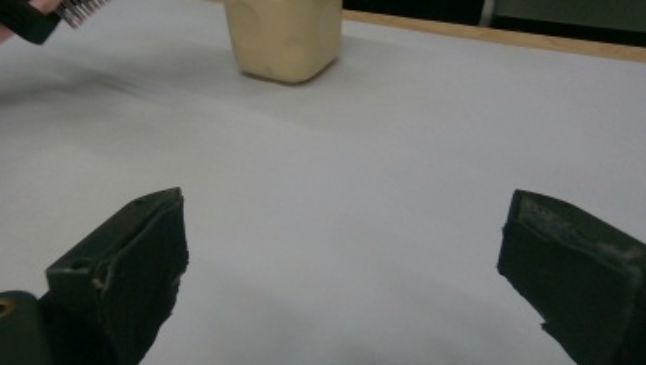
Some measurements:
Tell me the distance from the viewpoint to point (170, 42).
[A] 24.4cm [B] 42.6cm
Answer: B
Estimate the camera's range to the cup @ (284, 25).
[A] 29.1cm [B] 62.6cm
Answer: A
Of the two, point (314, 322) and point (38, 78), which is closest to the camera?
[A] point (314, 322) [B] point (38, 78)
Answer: A
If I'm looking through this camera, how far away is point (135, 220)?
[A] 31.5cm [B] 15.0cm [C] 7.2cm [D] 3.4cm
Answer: C
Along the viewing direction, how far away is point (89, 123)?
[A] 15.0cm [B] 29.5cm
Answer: B
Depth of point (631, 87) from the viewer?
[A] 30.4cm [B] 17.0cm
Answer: A
